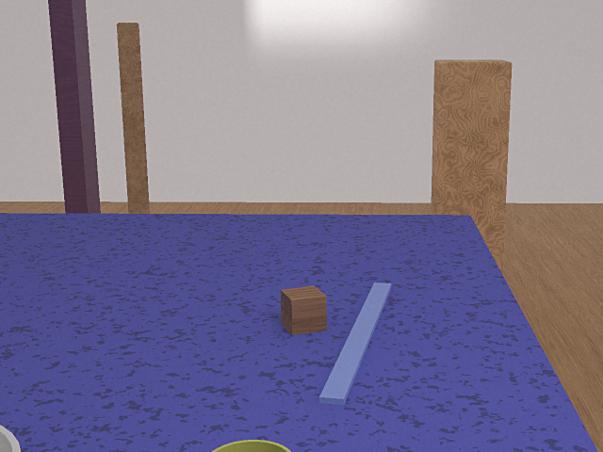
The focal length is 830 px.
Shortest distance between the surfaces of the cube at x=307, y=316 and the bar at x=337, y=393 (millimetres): 19 mm
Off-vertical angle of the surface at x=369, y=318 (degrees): 89 deg
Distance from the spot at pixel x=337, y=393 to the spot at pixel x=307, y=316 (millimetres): 109 mm
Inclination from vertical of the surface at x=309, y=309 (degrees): 0 deg
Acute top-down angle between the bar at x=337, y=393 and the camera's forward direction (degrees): 13 deg
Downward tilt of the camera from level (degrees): 13 deg
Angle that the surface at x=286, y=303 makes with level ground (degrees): 89 deg
